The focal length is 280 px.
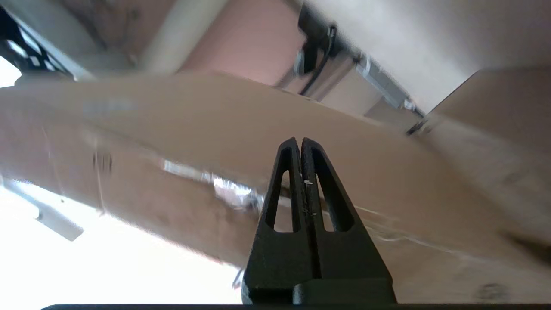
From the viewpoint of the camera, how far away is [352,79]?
1018mm

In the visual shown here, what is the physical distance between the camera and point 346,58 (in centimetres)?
100.4
